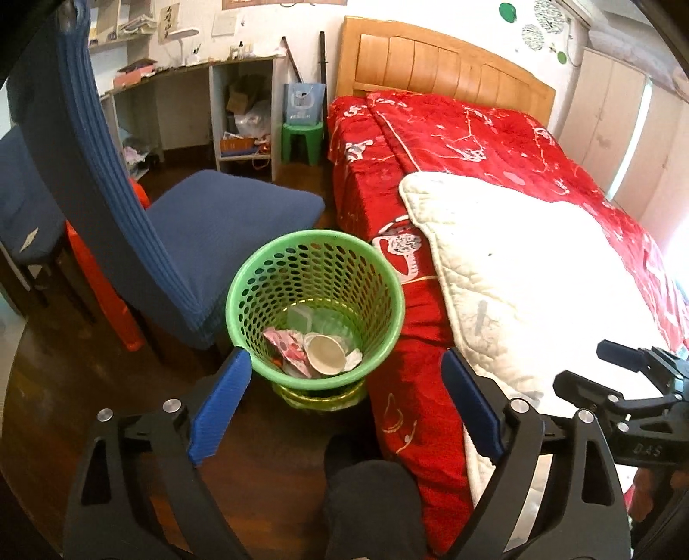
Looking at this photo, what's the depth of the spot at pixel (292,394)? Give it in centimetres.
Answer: 46.7 cm
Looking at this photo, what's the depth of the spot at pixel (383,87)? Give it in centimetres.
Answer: 137.4 cm
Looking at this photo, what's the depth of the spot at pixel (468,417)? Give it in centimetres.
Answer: 8.0 cm
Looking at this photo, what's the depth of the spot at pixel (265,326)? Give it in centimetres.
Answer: 50.7 cm
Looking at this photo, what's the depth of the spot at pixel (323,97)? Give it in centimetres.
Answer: 143.9 cm
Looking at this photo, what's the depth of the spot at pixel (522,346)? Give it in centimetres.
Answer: 25.7 cm
